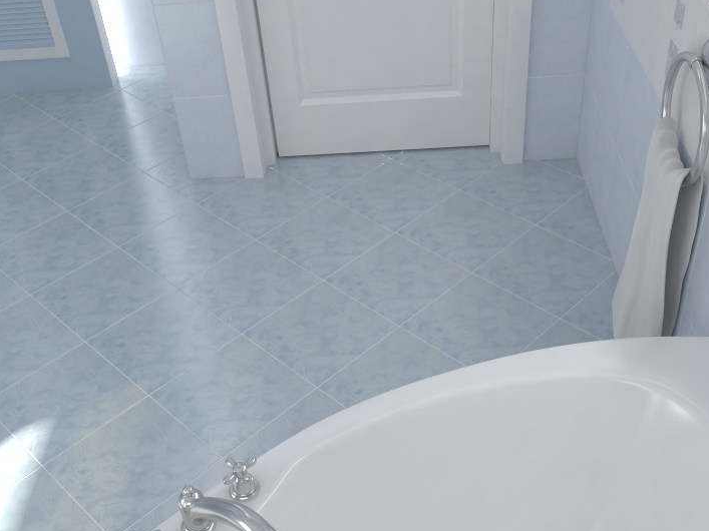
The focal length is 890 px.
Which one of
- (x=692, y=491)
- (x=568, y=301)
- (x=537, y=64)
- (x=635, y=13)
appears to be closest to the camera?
(x=692, y=491)

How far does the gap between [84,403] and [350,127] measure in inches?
57.0

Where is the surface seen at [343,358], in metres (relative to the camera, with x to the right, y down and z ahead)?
(-0.03, 0.27, 2.53)

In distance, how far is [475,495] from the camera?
1886mm

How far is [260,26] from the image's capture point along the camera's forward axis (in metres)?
3.13

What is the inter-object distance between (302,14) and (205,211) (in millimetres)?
761

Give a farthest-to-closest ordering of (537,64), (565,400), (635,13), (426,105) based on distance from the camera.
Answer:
(426,105), (537,64), (635,13), (565,400)

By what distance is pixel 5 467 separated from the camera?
230cm

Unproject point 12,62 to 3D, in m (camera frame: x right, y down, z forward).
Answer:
(-1.49, -0.88, 3.93)

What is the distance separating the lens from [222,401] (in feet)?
7.99

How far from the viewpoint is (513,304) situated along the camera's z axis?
2.67m

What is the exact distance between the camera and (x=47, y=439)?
237 cm

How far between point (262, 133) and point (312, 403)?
1.27 metres

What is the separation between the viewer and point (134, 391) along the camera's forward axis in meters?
2.49

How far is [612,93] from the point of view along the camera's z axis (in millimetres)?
2708

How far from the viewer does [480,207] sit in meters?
3.07

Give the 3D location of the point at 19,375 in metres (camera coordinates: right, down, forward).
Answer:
(-0.97, 0.32, 2.57)

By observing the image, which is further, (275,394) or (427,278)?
(427,278)

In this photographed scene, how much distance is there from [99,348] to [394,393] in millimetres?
1186

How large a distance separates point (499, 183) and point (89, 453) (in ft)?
5.51

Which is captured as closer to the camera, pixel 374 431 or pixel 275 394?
pixel 374 431

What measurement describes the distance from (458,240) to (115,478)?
4.34 ft

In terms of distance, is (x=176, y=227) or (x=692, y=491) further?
(x=176, y=227)
